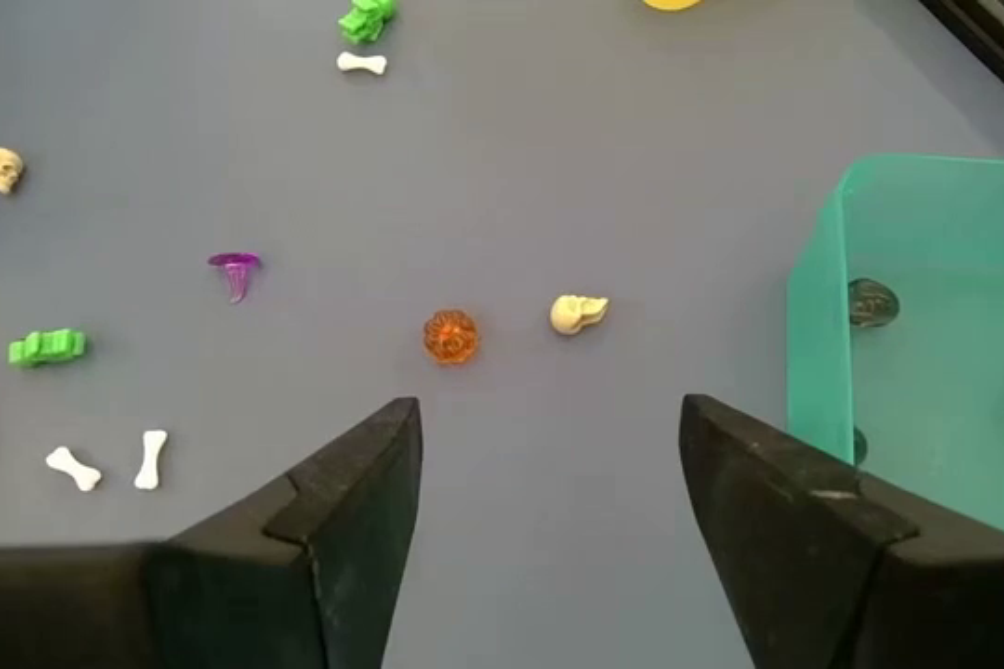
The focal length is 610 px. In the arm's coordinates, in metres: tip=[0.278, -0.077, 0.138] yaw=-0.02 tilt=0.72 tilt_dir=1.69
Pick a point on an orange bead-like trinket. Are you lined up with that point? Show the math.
Orange bead-like trinket: at (450, 335)
Spot straight below the gripper: (562, 500)
Error right in the image ≈ -0.045 m
Error up in the image ≈ 0.066 m
Image right, in the arm's axes = (cos(yaw), sin(yaw)) = (cos(-0.02), sin(-0.02)) = (1.000, -0.020)
Image up, in the arm's axes = (-sin(yaw), cos(yaw)) = (0.020, 1.000)
Move = error right * image right + error up * image up = -0.045 * (1.000, -0.020) + 0.066 * (0.020, 1.000) = (-0.044, 0.067) m
Target = tip + move = (0.278, -0.077) + (-0.044, 0.067) = (0.234, -0.010) m
Length of the move = sqrt((-0.044)^2 + 0.067^2) = 0.080 m
Lined up (within 0.02 m)? 0.080 >= 0.02, so no
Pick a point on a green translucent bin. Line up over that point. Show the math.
Green translucent bin: at (943, 316)
Spot straight below the gripper: (562, 500)
Error right in the image ≈ 0.159 m
Error up in the image ≈ 0.071 m
Image right, in the arm's axes = (cos(yaw), sin(yaw)) = (cos(-0.02), sin(-0.02)) = (1.000, -0.020)
Image up, in the arm's axes = (-sin(yaw), cos(yaw)) = (0.020, 1.000)
Move = error right * image right + error up * image up = 0.159 * (1.000, -0.020) + 0.071 * (0.020, 1.000) = (0.160, 0.068) m
Target = tip + move = (0.278, -0.077) + (0.160, 0.068) = (0.438, -0.009) m
Length of the move = sqrt(0.160^2 + 0.068^2) = 0.174 m
Lined up already (within 0.02 m)? 0.174 >= 0.02, so no
